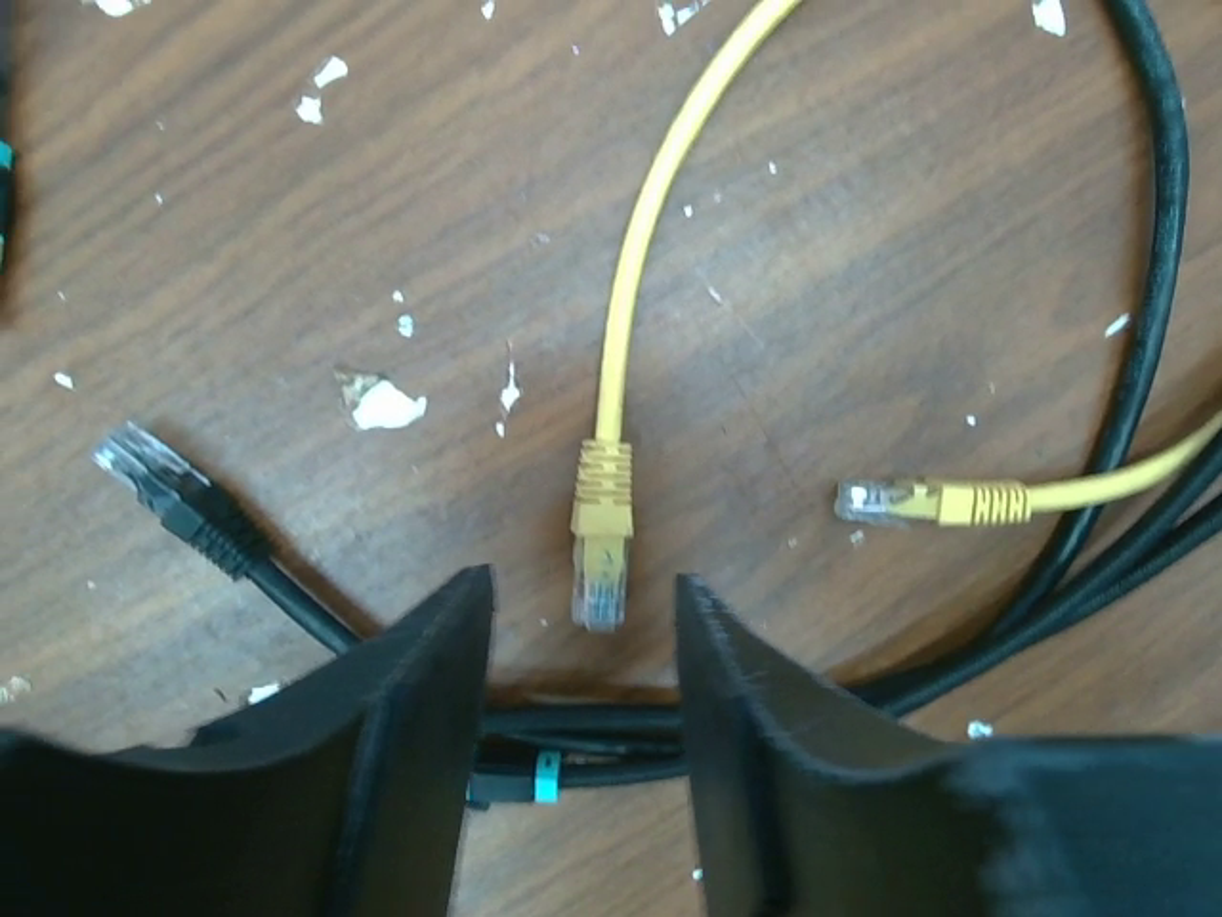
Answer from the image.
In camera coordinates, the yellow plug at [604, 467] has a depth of 17 centimetres.
